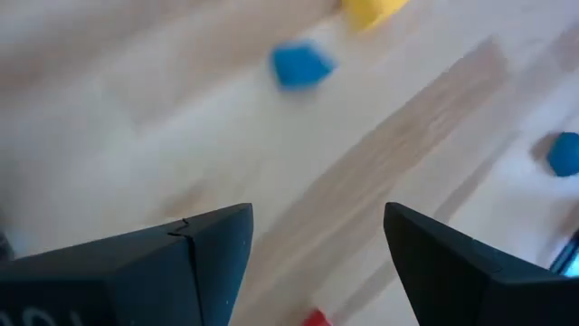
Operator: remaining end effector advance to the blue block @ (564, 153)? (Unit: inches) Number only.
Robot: 7.3
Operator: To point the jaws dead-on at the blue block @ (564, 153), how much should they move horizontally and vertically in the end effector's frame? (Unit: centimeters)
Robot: right by 26.5 and down by 3.3
